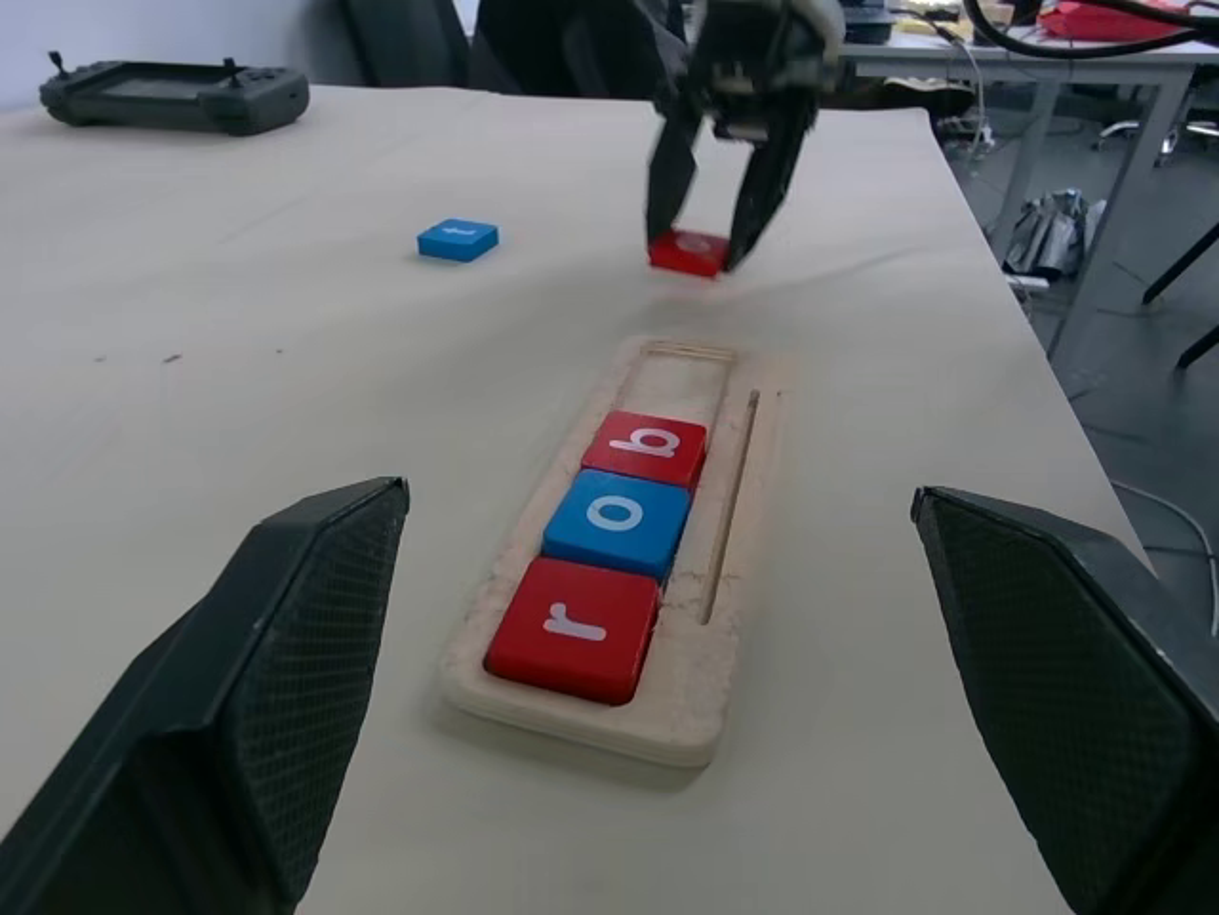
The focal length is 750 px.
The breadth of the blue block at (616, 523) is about 3.2 cm.
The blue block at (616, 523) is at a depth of 18.4 cm.
